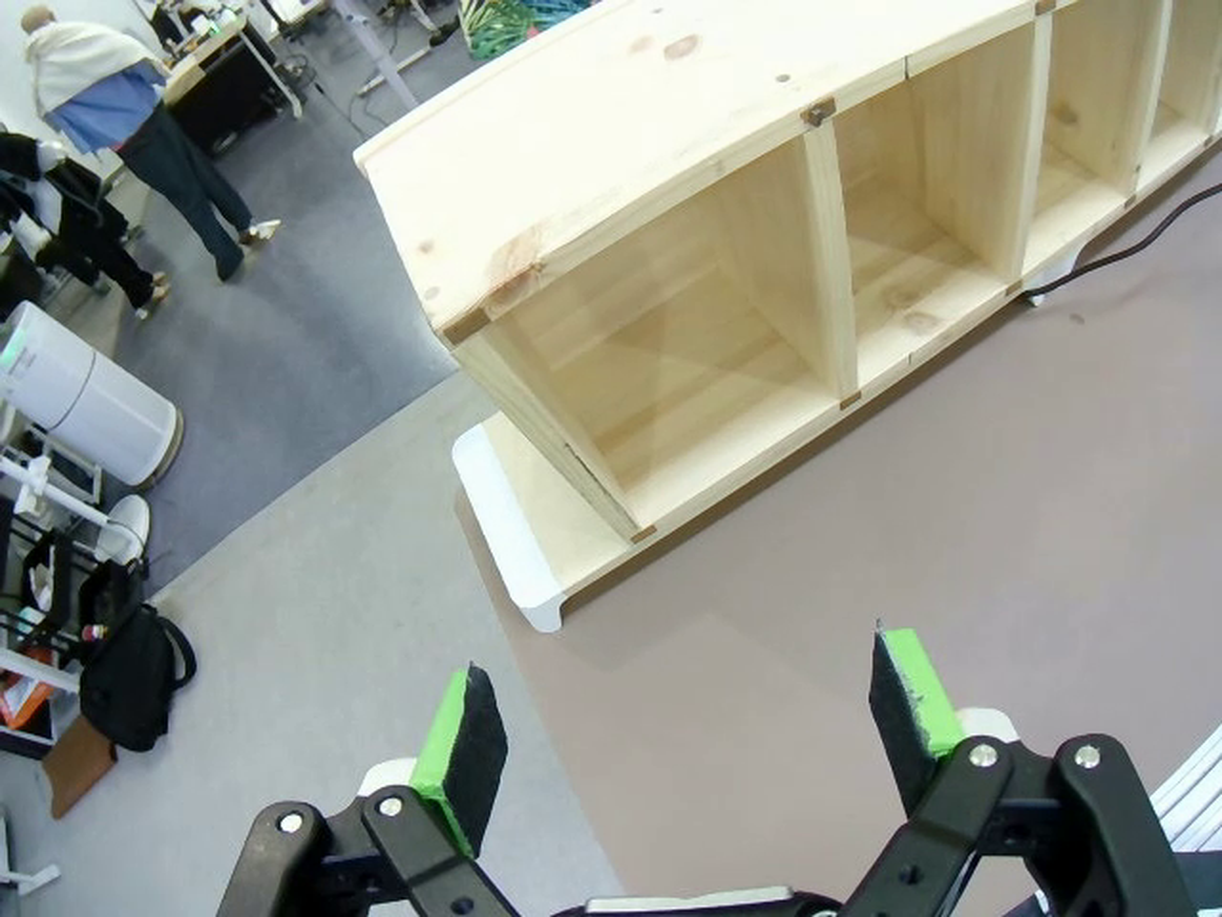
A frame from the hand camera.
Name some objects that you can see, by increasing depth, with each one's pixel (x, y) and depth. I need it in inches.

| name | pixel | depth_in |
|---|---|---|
| wooden shelf | [1104, 54] | 15.6 |
| wooden shelf | [932, 169] | 19.9 |
| wooden shelf | [674, 358] | 22.7 |
| black backpack | [128, 684] | 69.8 |
| brown cardboard piece | [83, 753] | 72.9 |
| white cylindrical trash can | [92, 405] | 79.0 |
| wooden desk | [188, 73] | 108.9 |
| black cable | [298, 69] | 133.0 |

